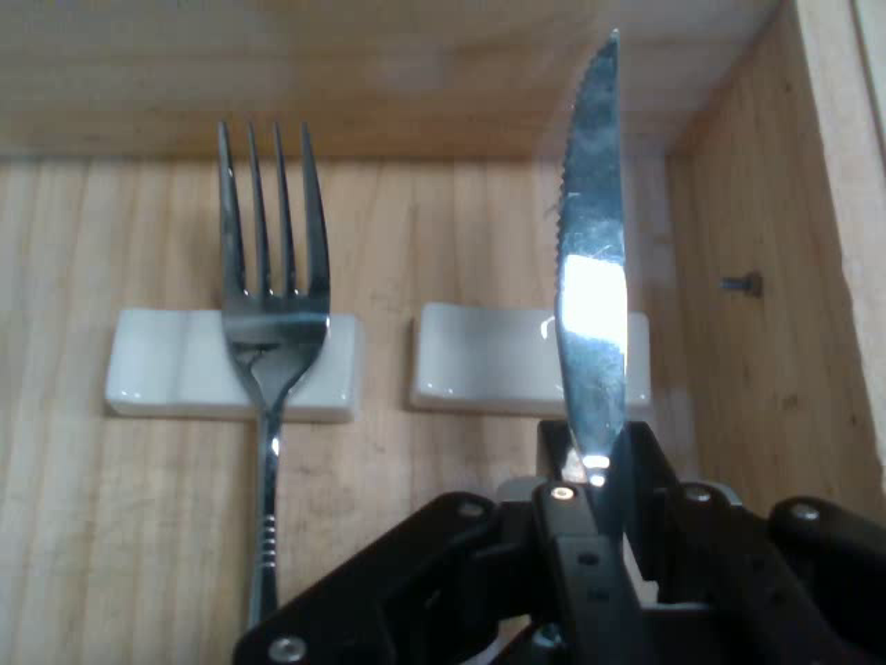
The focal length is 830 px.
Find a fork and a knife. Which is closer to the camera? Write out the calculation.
Fork: pixel (274, 331), depth: about 25.0 cm
Knife: pixel (591, 290), depth: about 17.5 cm
Compare the depths: 17.5 < 25.0
Closer: knife
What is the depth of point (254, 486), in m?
0.261
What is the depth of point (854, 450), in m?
0.189
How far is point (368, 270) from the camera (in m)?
0.285
